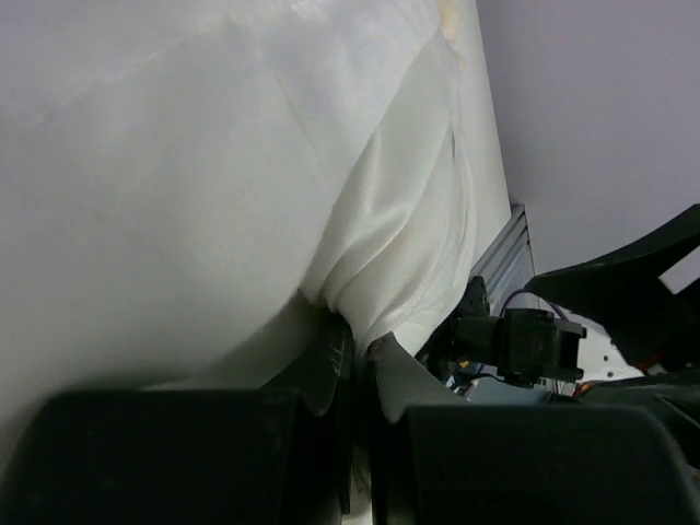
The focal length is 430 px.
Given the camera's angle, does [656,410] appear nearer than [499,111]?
Yes

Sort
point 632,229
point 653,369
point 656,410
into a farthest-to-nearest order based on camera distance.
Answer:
point 632,229, point 653,369, point 656,410

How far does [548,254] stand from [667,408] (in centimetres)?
59.6

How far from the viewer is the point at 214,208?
12.6 centimetres

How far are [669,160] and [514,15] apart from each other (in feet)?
0.971

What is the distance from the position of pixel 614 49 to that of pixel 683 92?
10.1 centimetres

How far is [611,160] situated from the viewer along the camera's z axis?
62.9cm

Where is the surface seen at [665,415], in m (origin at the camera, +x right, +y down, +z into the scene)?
(0.158, 0.078, 0.216)

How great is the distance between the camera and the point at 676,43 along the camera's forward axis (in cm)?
52.0

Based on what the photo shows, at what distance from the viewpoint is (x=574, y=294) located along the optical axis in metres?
0.289

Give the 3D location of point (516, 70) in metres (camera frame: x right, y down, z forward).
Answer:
(0.242, -0.289, 0.636)

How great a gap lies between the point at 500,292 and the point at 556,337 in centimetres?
22.7

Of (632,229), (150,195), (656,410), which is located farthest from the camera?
(632,229)

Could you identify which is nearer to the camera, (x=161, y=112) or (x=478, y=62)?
(x=161, y=112)

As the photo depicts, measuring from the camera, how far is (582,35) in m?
0.569

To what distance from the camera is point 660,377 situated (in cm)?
21.9

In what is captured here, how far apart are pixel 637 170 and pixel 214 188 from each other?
676 mm

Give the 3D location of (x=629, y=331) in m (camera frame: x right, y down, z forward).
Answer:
(0.185, 0.046, 0.286)

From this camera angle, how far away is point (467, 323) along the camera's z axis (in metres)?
0.539

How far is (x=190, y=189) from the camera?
12.1cm

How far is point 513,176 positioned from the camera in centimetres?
73.1

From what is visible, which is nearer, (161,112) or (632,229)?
(161,112)

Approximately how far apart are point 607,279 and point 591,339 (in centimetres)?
22.2
